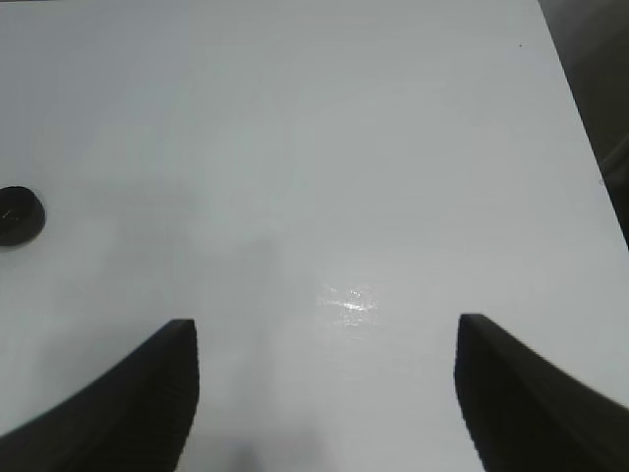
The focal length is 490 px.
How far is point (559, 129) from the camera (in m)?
0.489
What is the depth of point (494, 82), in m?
0.525
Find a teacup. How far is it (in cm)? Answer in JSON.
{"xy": [18, 215], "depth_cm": 38.1}
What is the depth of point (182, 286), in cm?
37.7
